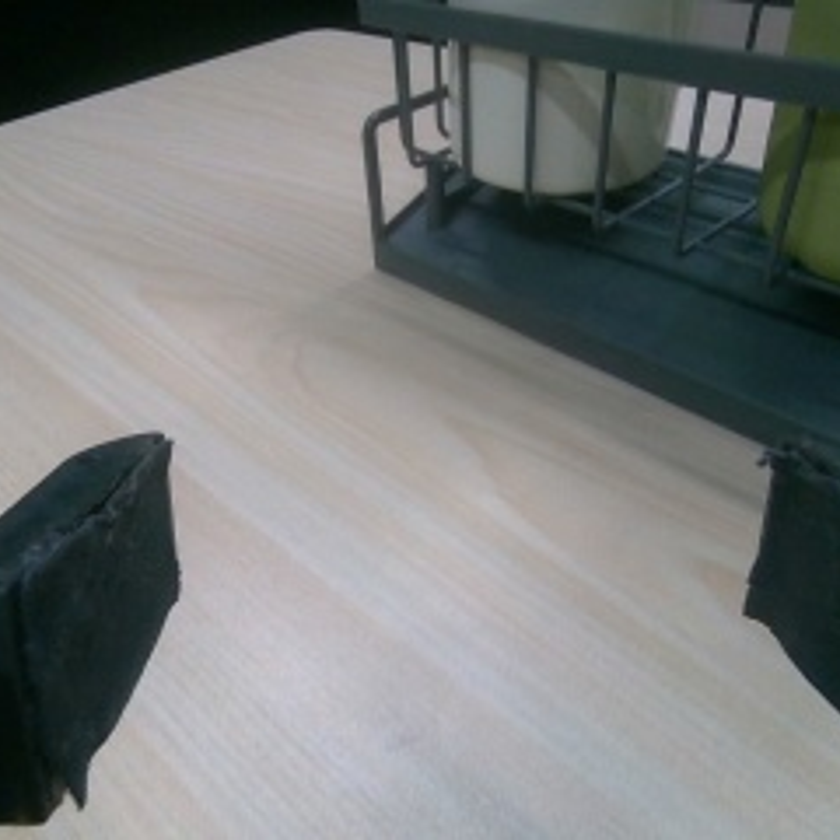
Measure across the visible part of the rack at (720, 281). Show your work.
Actual span ≈ 9.8 cm
Endpoints: (685, 404), (785, 58)
Span in pixels = √((785 - 685)² + (404 - 58)²) = 360 px
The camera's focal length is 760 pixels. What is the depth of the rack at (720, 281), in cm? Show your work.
Depth = focal length · actual span / span in pixels = 760 · 9.8 / 360 = 20.7 cm
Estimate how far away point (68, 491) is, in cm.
8.1
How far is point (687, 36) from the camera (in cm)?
22.9
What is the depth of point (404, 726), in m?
0.164
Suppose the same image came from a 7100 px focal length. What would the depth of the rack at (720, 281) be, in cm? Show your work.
Depth = focal length · actual span / span in pixels = 7100 · 9.8 / 360 = 193.3 cm
